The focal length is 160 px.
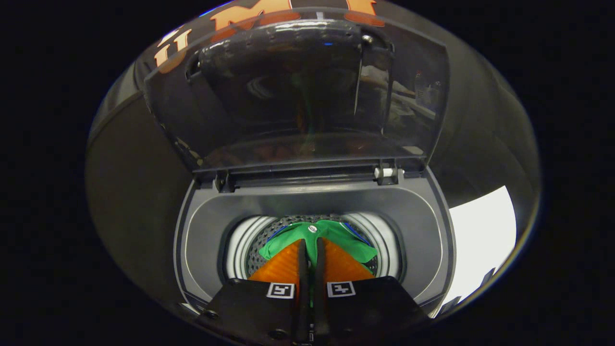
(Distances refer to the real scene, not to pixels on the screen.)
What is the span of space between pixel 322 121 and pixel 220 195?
0.172 metres

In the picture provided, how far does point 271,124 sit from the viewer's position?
0.156 meters

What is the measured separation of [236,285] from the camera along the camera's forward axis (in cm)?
6.0

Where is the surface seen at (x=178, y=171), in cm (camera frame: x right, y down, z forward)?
(-22.6, -1.6, 19.8)

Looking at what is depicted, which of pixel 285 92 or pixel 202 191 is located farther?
pixel 202 191

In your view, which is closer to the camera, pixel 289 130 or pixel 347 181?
pixel 289 130

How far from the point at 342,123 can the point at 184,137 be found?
208 millimetres

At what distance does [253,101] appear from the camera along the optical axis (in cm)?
13.4

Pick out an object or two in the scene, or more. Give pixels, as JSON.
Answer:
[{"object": "green garment", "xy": [331, 235]}, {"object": "grey top-loading washing machine", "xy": [202, 230]}, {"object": "round perforated drum", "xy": [254, 262]}]

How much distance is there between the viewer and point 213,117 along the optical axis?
0.468 feet

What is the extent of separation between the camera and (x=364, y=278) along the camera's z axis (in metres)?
0.079

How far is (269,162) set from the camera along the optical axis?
19.4cm

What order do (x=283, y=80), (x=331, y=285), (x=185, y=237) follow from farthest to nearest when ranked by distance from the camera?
1. (x=185, y=237)
2. (x=283, y=80)
3. (x=331, y=285)

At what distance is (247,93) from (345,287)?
19.5 centimetres

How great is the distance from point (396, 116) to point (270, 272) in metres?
0.203

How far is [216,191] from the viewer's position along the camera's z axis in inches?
7.85

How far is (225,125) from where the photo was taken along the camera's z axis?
0.500 feet

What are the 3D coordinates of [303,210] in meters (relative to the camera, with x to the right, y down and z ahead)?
(-0.010, 0.048, 0.213)
